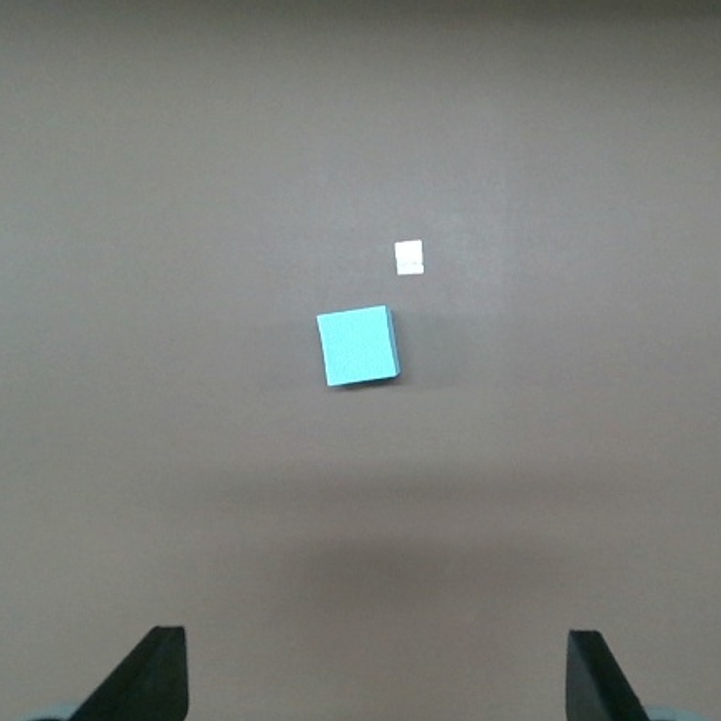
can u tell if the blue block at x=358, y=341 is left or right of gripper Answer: Left.
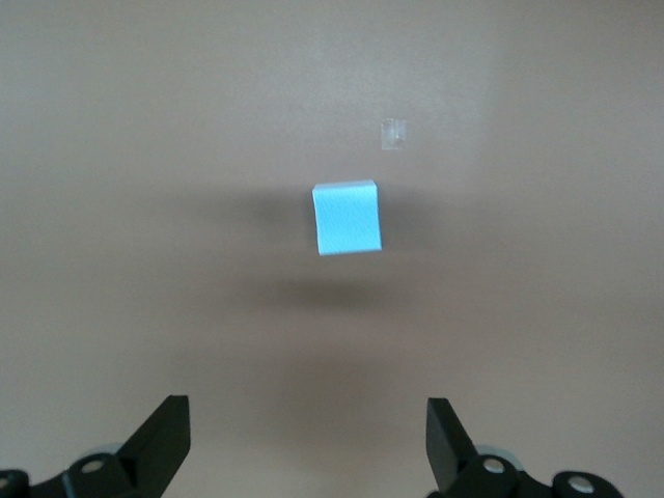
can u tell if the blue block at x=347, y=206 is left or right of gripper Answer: Right.
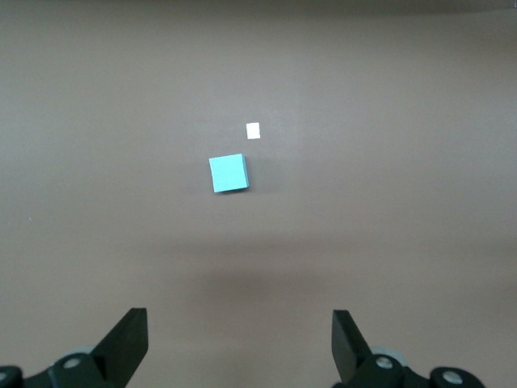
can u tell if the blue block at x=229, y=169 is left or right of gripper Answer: Left.
